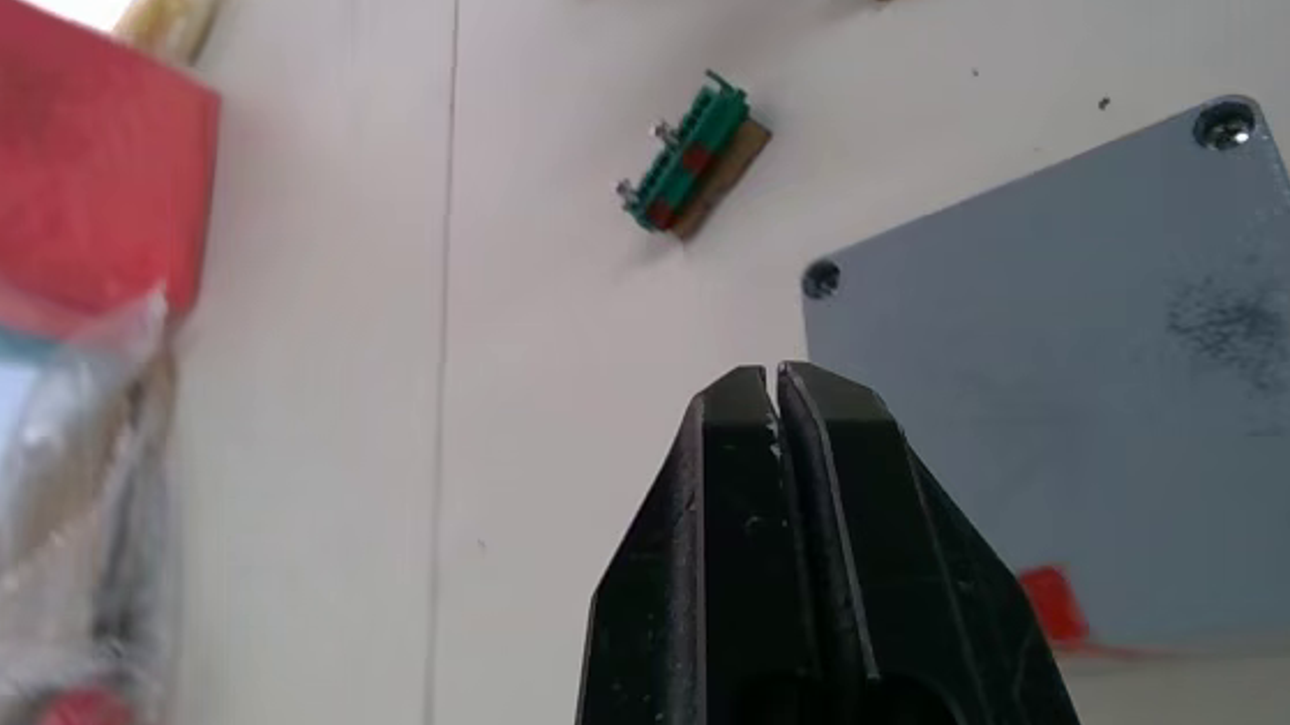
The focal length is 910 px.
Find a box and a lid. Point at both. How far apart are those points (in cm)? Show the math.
Box: pixel (1111, 615), depth: about 11.1 cm
Lid: pixel (1101, 382), depth: about 12.1 cm
Gap in the image plane: about 2.8 cm
Depth gap = 12.1 - 11.1 = 1.0 cm
Straight-line distance = sqrt(gap in the image plane^2 + depth gap^2) = sqrt(2.8^2 + 1.0^2) = 3.0 cm
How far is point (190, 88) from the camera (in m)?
0.530
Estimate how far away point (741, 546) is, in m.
0.065
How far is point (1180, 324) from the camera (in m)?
0.117
